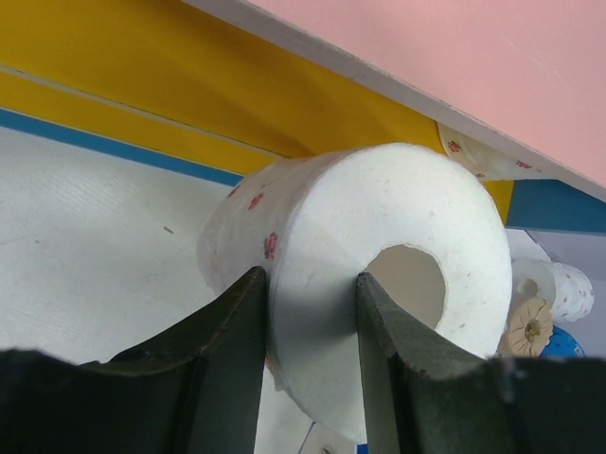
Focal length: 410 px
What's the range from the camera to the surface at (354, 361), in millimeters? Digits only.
140
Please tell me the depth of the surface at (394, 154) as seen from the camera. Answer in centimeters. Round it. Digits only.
14
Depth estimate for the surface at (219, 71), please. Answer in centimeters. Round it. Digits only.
21
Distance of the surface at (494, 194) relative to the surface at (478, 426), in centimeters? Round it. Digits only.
32
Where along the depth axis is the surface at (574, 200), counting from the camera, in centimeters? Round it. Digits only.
28
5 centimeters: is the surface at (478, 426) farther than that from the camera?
No.
